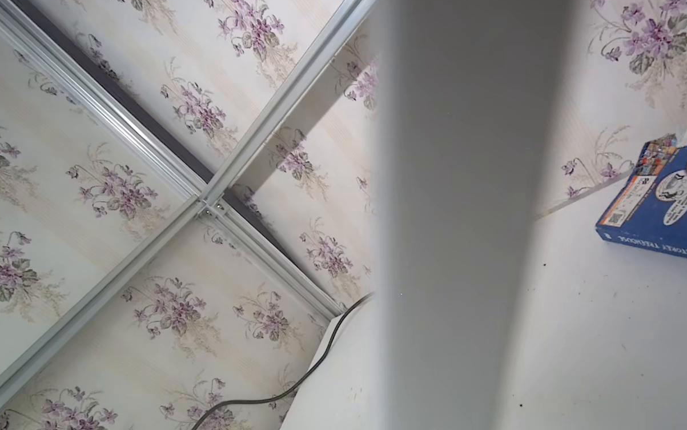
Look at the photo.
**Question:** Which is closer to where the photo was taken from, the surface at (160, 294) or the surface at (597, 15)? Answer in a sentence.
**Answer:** Between the surface at (160, 294) and the surface at (597, 15), the lens is nearest to the surface at (597, 15).

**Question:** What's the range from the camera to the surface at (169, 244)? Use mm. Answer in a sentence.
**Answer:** From the lens, the surface at (169, 244) is about 820 mm away.

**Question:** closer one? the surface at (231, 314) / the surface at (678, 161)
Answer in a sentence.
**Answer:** Between the surface at (231, 314) and the surface at (678, 161), the one closer to the camera is the surface at (678, 161).

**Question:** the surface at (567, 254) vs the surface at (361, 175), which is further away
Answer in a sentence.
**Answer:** Seen from the camera, of the surface at (567, 254) and the surface at (361, 175) the further one is the surface at (361, 175).

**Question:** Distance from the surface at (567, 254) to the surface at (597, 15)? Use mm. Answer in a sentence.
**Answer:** Measured point to point, the surface at (597, 15) and the surface at (567, 254) are 281 mm apart.

